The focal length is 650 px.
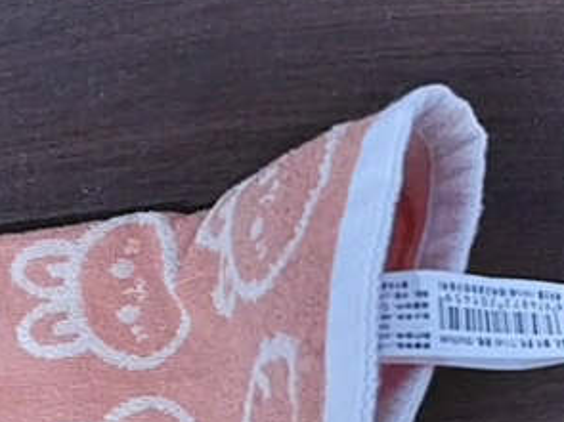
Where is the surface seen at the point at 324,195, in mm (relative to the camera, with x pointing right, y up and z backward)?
(8, 3, -126)

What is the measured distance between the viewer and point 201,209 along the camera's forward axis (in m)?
0.208

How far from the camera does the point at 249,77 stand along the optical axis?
0.711 feet

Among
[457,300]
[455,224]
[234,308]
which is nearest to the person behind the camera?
[457,300]

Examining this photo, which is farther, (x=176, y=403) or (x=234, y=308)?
(x=176, y=403)

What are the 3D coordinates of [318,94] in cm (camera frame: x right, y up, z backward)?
(1.2, 3.8, -21.2)

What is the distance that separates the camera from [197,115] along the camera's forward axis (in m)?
0.217

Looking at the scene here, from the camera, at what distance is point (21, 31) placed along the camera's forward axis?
235mm

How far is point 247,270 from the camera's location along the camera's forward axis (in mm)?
157

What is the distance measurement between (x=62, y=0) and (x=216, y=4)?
0.210ft

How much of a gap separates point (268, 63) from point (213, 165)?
39mm

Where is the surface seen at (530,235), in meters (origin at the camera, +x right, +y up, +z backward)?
(0.078, -0.007, -0.193)

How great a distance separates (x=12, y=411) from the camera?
198 mm

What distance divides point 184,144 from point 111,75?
1.58 inches

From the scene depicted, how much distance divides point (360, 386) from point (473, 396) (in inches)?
4.40

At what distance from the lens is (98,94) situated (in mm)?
224

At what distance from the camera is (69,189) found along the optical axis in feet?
0.716

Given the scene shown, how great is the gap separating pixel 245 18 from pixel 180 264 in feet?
0.293

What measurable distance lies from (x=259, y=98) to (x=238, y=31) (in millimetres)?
27

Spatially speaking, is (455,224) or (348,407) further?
(455,224)

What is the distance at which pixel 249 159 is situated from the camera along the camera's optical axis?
8.28 inches

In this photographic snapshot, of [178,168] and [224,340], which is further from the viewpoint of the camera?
[178,168]

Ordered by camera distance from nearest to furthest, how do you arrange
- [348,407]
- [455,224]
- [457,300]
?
[348,407] → [457,300] → [455,224]
